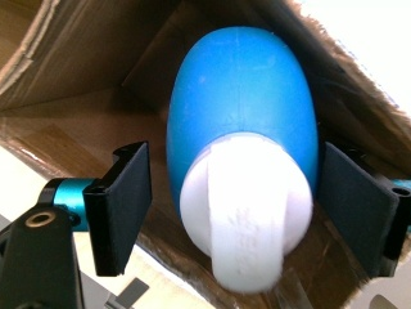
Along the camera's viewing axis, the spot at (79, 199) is 0.074 m out.
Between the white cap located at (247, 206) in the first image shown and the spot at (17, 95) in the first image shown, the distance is 0.096 m.
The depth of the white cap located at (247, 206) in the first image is 0.060 m.
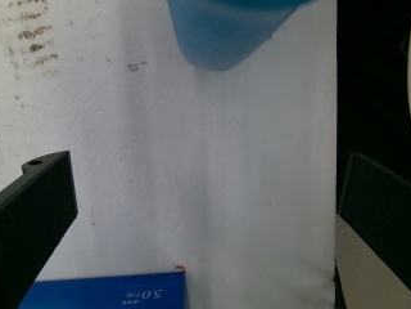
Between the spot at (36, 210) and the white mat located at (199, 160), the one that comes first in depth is the spot at (36, 210).
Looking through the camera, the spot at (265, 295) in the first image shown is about 0.137 m away.
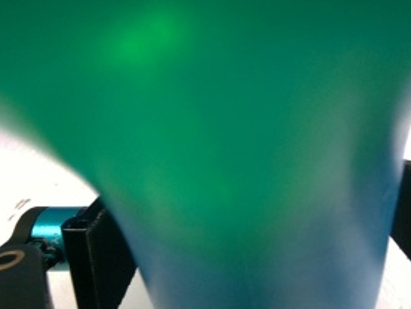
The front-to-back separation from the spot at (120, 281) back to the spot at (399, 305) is 0.043 m.
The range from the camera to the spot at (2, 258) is 0.065 m.
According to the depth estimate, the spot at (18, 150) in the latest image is 0.240 m from the camera.
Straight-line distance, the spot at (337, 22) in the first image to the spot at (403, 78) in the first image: 0.078 m.
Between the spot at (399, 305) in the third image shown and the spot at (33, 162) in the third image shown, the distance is 0.229 m.
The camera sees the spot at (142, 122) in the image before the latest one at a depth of 0.234 m.
